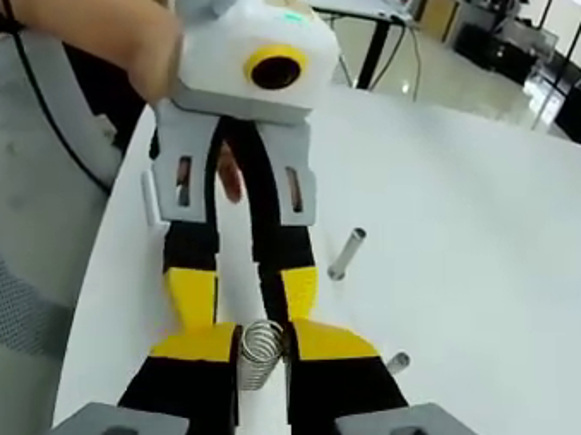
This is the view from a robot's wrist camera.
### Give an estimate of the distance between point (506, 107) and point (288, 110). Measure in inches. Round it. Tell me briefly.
My estimate is 160 in.

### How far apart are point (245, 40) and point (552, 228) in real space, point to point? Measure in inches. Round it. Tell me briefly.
~23 in

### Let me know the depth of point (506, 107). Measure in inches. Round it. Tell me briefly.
130 in.

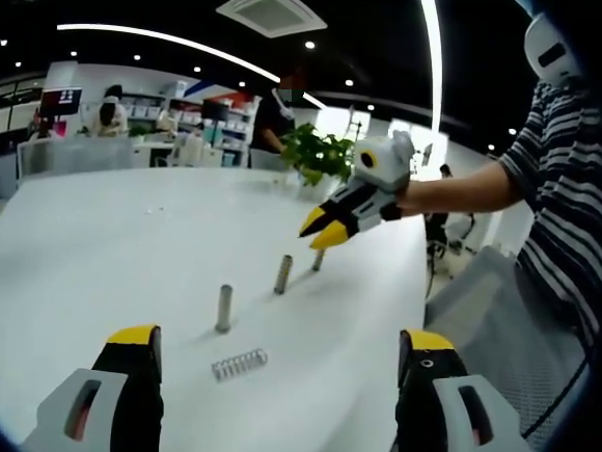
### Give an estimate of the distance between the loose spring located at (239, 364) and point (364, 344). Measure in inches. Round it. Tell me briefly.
My estimate is 6 in.

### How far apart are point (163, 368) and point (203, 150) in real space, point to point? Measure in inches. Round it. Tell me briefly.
~120 in

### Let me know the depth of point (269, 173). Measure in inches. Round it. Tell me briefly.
56 in.

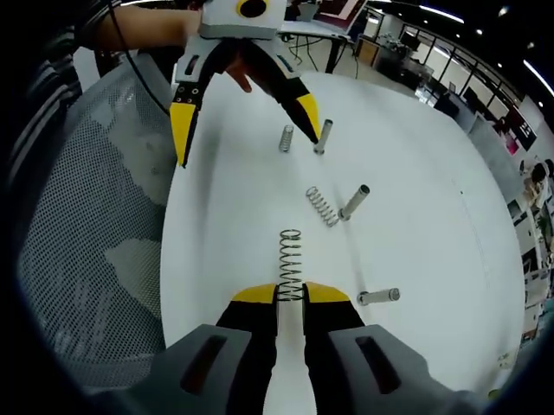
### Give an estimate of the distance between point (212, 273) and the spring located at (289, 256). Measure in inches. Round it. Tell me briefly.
My estimate is 3 in.

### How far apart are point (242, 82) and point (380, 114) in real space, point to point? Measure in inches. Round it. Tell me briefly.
~15 in

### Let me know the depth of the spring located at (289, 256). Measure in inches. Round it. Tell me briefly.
7 in.

